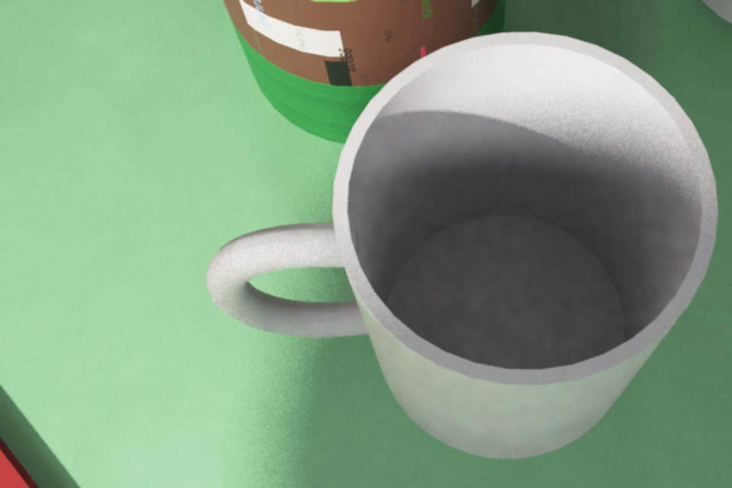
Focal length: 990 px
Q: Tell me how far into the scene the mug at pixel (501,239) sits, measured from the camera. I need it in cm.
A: Roughly 30.2 cm
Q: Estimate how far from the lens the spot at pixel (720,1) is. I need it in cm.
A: Roughly 31.3 cm
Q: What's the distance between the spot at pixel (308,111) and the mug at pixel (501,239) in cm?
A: Roughly 7.2 cm
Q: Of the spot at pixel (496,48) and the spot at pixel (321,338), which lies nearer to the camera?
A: The spot at pixel (496,48)
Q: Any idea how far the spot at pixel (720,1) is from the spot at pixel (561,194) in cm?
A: Roughly 9.2 cm
